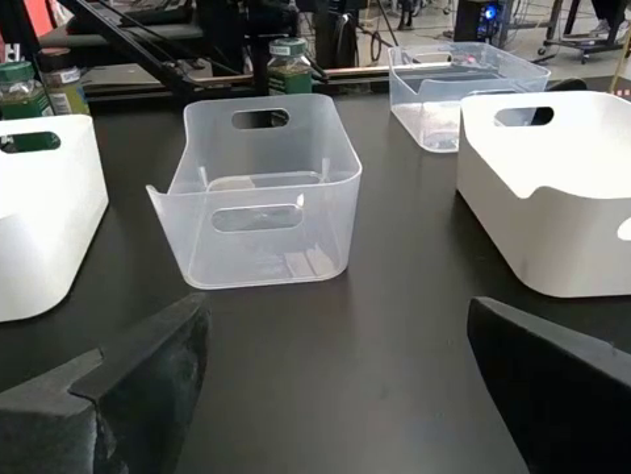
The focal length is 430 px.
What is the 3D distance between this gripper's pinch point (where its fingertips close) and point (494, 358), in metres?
0.04

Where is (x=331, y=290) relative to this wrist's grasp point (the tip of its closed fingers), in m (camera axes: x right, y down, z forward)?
(0.005, 0.019, 0.201)

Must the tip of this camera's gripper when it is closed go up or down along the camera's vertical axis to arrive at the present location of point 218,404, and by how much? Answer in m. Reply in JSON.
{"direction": "down", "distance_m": 0.073}

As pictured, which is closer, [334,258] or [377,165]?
[334,258]

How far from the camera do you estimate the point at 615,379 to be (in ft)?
0.21

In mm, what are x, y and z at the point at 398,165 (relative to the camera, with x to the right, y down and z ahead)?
(93, -80, 485)

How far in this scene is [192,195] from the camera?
257 millimetres

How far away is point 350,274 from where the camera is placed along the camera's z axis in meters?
0.33

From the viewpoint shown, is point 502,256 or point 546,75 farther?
point 546,75

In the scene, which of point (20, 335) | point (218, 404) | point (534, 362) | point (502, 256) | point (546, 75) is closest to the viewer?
point (534, 362)

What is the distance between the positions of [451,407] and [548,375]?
0.17 metres

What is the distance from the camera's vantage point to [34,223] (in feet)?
0.89

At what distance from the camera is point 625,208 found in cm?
24.6

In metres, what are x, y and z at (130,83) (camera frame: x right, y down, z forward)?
(-0.347, -0.287, 0.789)

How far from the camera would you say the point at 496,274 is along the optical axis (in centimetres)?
32.1

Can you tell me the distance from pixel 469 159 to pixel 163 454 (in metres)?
0.36

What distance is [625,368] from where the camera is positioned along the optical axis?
69 millimetres

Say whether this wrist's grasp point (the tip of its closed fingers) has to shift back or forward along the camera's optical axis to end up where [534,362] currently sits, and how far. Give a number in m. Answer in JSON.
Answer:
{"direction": "back", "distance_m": 0.028}

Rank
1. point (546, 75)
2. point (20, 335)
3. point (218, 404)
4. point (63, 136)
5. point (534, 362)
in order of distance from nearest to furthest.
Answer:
point (534, 362), point (218, 404), point (20, 335), point (63, 136), point (546, 75)

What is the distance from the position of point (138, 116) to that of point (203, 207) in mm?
482

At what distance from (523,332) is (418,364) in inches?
7.02

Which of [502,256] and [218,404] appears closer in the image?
[218,404]

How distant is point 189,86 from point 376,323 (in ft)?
1.86

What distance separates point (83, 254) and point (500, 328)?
342mm

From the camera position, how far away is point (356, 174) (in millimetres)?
268

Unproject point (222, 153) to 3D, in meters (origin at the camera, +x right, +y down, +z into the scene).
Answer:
(-0.097, -0.087, 0.443)

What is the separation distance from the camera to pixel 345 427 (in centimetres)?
22.0
